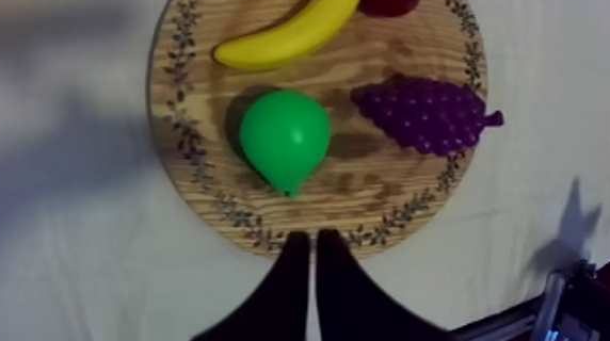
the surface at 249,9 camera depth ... 0.320 meters
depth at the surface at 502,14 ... 0.411 meters
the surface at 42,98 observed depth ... 0.287 meters
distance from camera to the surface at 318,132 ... 0.305 meters
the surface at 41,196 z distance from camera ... 0.301 meters
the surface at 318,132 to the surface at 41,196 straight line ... 0.241 meters
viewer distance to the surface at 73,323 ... 0.326 meters
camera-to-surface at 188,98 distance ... 0.319 meters
